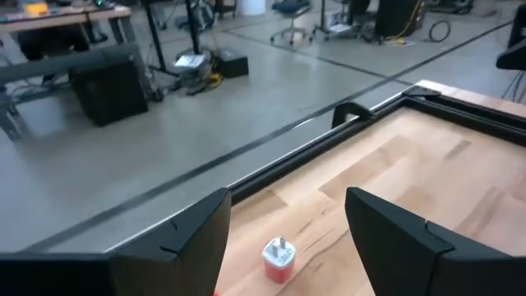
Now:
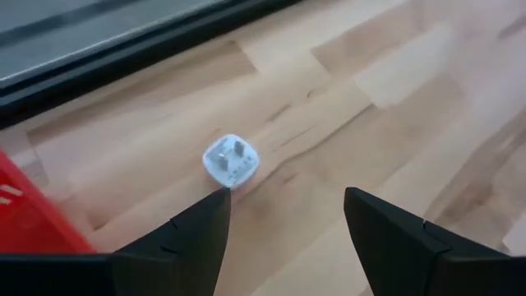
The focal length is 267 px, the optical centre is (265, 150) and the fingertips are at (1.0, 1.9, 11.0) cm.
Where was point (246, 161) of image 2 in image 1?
[287, 251]
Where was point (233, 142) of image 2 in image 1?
[279, 240]
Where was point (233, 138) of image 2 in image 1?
[278, 239]
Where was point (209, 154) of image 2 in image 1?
[266, 250]
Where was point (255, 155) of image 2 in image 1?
[292, 248]
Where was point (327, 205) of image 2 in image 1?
[348, 280]
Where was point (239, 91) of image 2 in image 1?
[278, 217]
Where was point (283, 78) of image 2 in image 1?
[304, 206]
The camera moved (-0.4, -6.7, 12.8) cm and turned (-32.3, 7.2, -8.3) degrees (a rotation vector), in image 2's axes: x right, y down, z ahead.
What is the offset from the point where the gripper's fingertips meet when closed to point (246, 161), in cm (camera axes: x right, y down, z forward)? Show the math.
In image 1: (287, 251)
Lens distortion: small
Corrected for the turn = (287, 251) rotated by (32.3, -7.2, 8.3) degrees = (249, 95)
Parallax in y = 95 - 161 = -66 px
Pixels from centre = 95 - 150 = -55 px
Depth = (focal length · move down - pixels from centre · move ahead) / parallax = (267 · (-6.7) - (-55) · 12.8) / (-66) = (-1788.9 - (-704)) / (-66) = -1084.9 / (-66) = 16.4 cm
Right of the camera = (x - centre x) · depth / focal length = (246 - 265) · 16.4 / 267 = -1.2 cm
Down from the camera = (y - centre y) · depth / focal length = (161 - 150) · 16.4 / 267 = 0.7 cm
From the fingertips = (right, down, depth) - fingertips = (-1.2, 0.7, 16.4) - (1.0, 1.9, 11.0) = (-2.2, -1.2, 5.4) cm
Between the fingers? no
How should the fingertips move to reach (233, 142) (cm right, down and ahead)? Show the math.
In image 1: (279, 240)
Lens distortion: small
Corrected for the turn = (279, 240) rotated by (32.3, -7.2, 8.3) degrees = (243, 84)
Parallax in y = 84 - 142 = -58 px
Pixels from centre = 84 - 150 = -66 px
Depth = (focal length · move down - pixels from centre · move ahead) / parallax = (267 · (-6.7) - (-66) · 12.8) / (-58) = (-1788.9 - (-844.8)) / (-58) = -944.1 / (-58) = 16.3 cm
Right of the camera = (x - centre x) · depth / focal length = (233 - 265) · 16.3 / 267 = -2.0 cm
Down from the camera = (y - centre y) · depth / focal length = (142 - 150) · 16.3 / 267 = -0.5 cm
From the fingertips = (right, down, depth) - fingertips = (-2.0, -0.5, 16.3) - (1.0, 1.9, 11.0) = (-3.0, -2.4, 5.3) cm
Between the fingers? no
